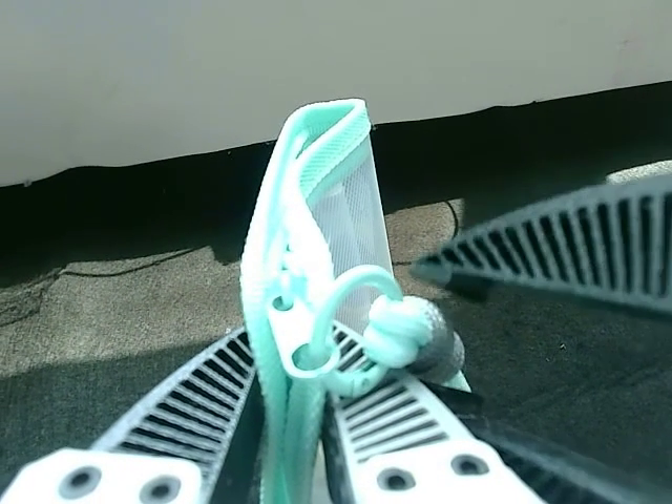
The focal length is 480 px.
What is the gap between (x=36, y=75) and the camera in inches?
13.55

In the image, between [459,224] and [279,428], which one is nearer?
[279,428]

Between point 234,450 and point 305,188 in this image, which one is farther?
point 305,188

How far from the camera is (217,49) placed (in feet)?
1.229

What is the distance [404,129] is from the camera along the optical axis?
0.408 meters

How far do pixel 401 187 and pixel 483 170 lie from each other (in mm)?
70

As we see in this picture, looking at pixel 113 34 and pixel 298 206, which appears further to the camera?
pixel 113 34

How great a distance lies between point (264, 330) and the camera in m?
0.101

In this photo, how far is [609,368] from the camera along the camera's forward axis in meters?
0.303

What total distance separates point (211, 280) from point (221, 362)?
0.769 feet

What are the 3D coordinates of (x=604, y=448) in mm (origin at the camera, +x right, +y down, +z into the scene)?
(162, 119, 277)

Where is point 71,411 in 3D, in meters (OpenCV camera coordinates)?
(-0.148, 0.097, 0.280)

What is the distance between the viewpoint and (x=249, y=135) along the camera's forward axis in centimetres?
44.1

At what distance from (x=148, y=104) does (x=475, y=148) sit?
27.1cm

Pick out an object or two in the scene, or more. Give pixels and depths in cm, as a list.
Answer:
- pale wall [158, 74]: 37.3 cm

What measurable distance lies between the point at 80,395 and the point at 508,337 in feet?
0.878

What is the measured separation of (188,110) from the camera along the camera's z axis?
1.331 feet

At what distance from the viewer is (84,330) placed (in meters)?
0.309
